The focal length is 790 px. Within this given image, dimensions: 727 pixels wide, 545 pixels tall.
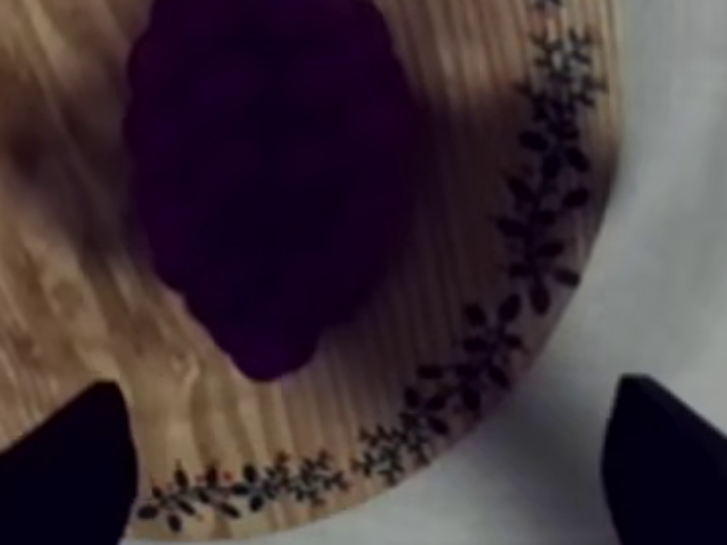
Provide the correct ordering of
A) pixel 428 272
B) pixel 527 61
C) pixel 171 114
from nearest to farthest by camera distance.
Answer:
pixel 171 114 → pixel 527 61 → pixel 428 272

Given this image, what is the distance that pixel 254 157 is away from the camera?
158 millimetres

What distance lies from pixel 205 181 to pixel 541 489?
0.156 metres

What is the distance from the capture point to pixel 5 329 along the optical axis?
239 millimetres

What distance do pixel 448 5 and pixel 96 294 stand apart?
0.437 ft

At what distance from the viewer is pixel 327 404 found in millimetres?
233

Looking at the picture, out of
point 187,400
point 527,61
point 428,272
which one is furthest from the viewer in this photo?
point 187,400

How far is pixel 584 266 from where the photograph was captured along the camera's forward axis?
0.672ft

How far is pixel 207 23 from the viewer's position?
0.151m

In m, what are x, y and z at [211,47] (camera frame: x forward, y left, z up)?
(0.152, 0.031, 0.045)

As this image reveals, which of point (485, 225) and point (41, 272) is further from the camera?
point (41, 272)

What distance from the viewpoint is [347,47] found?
6.09 inches

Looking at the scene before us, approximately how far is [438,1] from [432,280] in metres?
0.074

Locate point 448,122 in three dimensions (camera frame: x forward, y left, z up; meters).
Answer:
(0.195, -0.021, 0.038)

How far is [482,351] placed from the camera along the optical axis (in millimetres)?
219

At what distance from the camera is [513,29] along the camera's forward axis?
182 mm

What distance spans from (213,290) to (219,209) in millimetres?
22

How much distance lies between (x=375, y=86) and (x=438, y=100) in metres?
0.036

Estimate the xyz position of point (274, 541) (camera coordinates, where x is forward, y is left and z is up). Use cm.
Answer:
(26.7, 3.2, -9.5)

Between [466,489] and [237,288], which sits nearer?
[237,288]

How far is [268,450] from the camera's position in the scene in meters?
0.242

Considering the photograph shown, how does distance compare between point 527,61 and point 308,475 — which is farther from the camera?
point 308,475

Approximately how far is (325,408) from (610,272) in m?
0.093
